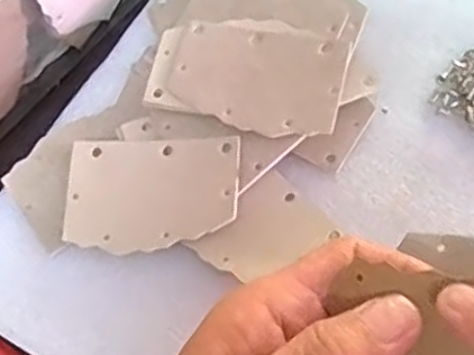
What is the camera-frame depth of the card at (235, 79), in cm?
36.1
